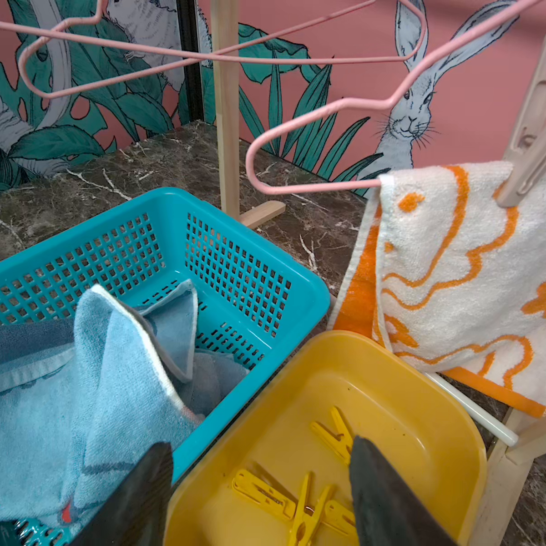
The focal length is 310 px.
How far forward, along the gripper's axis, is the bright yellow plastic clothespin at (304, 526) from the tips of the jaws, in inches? roughly 3.0 inches
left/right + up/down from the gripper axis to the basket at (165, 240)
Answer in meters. left by 0.126 meters and down by 0.049 meters
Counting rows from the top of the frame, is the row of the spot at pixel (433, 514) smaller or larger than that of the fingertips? larger
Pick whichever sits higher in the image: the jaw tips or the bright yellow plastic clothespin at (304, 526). the jaw tips
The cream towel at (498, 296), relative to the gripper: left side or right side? right
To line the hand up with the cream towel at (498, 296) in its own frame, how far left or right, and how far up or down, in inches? right by 7.0 inches and down by 0.9 inches
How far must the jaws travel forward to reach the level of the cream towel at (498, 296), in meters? roughly 0.135 meters
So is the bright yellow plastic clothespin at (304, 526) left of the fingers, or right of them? right
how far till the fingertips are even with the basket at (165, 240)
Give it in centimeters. roughly 32.5 centimeters
